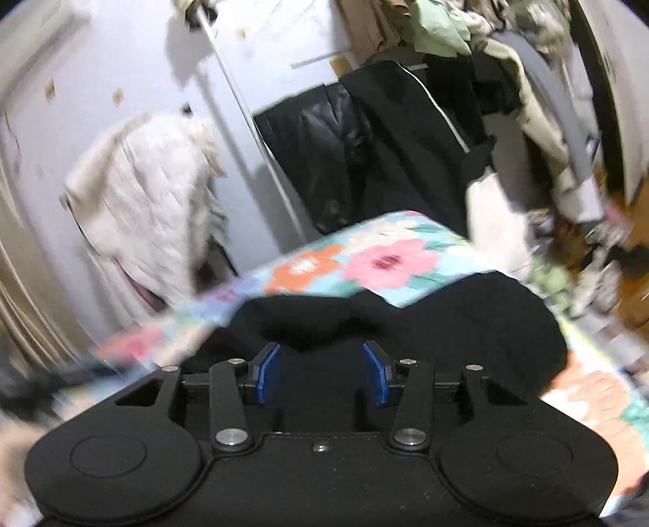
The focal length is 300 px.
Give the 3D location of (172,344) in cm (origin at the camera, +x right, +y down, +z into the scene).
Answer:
(-27.3, 11.6, 50.5)

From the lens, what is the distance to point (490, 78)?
779 millimetres

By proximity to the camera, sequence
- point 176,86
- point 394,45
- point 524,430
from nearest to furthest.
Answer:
1. point 524,430
2. point 394,45
3. point 176,86

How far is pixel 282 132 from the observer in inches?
31.68

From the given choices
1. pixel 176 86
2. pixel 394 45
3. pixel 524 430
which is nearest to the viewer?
pixel 524 430

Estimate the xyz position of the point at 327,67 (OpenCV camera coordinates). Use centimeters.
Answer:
(3.1, -86.0, 98.1)

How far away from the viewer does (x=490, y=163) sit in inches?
31.60

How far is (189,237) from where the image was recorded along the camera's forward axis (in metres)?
0.812

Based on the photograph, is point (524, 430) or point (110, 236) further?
point (110, 236)

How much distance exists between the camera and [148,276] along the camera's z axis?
0.865 meters

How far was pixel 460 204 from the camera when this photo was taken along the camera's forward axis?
76.7 cm

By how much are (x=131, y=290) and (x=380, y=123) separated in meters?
0.960

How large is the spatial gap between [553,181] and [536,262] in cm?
39.8

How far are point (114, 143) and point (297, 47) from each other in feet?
2.559

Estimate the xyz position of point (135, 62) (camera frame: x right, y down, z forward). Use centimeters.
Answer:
(-79.2, -94.4, 84.9)

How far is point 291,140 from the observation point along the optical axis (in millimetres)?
808

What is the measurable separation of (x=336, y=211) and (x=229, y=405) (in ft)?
2.751

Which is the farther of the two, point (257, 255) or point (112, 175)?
point (257, 255)

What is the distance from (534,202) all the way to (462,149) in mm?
665

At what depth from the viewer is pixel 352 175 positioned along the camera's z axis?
0.839 meters

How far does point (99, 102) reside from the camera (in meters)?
0.888

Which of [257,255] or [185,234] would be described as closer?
[185,234]

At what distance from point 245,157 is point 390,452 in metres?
1.207
